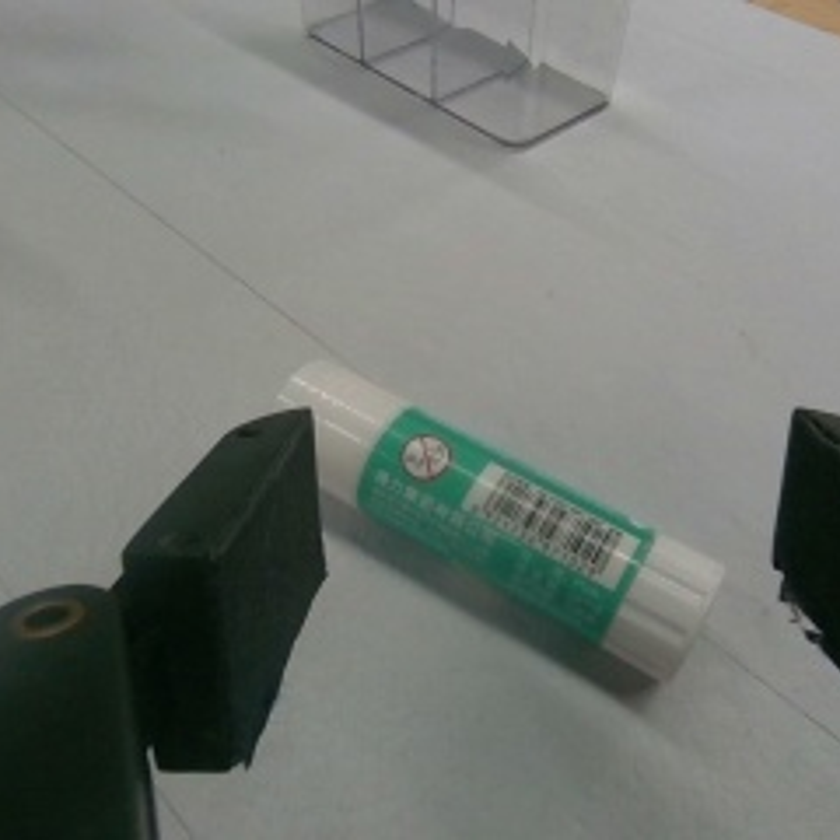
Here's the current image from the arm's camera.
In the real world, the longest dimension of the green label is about 5.6 cm.
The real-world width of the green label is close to 2.2 cm.
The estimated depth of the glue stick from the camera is 13.9 cm.
